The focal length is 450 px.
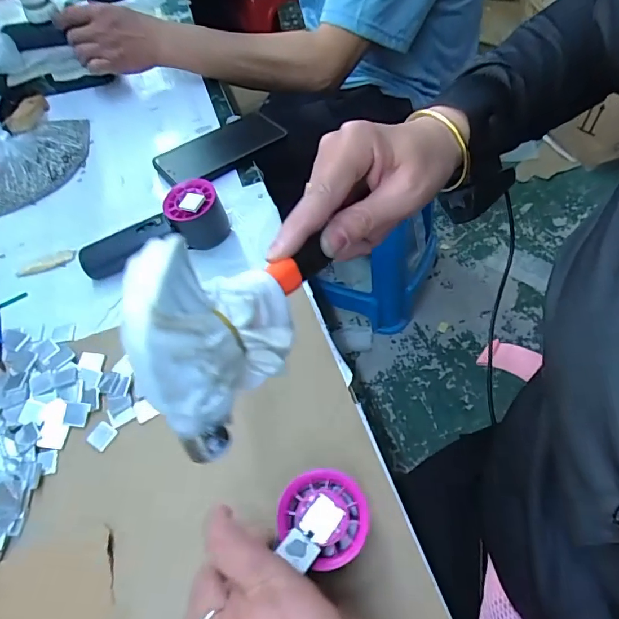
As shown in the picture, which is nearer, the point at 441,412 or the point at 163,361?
the point at 163,361

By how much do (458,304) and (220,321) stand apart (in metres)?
1.171

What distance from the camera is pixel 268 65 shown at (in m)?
0.646

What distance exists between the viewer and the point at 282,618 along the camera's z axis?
204 mm

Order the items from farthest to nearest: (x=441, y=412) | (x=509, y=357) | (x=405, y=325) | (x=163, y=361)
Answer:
(x=405, y=325)
(x=441, y=412)
(x=509, y=357)
(x=163, y=361)

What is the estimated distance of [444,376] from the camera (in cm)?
116.8

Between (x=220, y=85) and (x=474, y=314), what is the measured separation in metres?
0.907

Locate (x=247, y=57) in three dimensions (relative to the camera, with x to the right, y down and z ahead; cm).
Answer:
(-9.0, -36.3, 65.1)

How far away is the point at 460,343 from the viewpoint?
47.70 inches

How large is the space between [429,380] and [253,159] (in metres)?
0.796

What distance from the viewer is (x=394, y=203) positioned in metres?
0.275

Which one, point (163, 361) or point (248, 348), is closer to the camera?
point (163, 361)

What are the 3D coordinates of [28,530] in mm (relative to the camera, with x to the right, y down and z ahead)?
(-214, 168, 344)

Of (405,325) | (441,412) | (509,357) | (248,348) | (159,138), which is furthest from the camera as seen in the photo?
(405,325)

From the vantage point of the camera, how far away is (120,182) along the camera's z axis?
0.587m

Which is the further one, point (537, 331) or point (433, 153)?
point (537, 331)

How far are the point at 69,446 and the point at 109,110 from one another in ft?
1.727

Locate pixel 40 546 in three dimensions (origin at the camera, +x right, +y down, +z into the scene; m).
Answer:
(-0.200, 0.177, 0.337)

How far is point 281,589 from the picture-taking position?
0.213 m

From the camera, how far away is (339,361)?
1.318ft

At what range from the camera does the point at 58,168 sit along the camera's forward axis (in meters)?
0.584

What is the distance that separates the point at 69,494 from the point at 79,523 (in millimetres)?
26

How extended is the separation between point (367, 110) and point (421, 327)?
63.1cm
